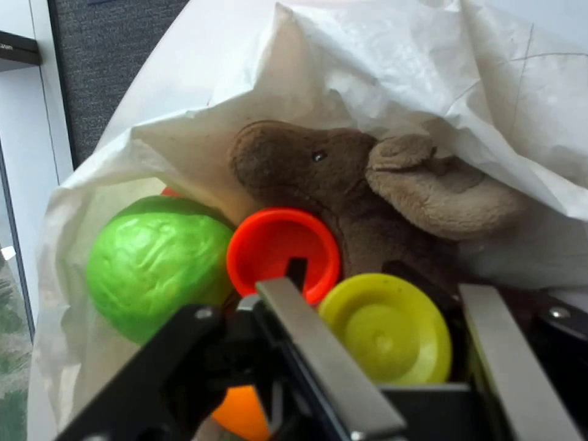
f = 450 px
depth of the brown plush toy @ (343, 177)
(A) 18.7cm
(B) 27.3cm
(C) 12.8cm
A
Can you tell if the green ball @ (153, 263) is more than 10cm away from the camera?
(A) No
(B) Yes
B
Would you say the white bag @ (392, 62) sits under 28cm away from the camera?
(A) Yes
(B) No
A
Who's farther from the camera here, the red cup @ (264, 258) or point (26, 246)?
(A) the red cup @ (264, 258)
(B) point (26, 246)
B
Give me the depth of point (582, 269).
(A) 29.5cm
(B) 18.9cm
B
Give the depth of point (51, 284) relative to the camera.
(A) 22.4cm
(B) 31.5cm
A
